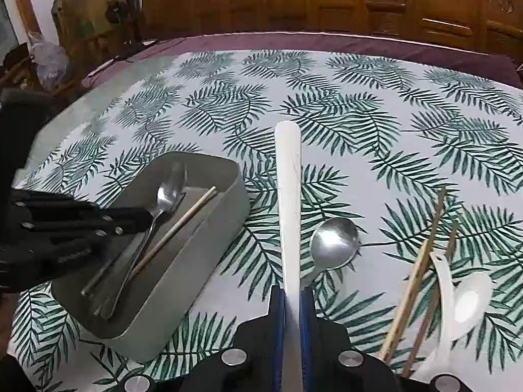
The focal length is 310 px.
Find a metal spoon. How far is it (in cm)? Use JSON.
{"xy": [336, 241], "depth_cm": 26.6}
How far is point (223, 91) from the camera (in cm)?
55.9
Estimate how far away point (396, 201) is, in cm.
31.6
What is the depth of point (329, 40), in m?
1.067
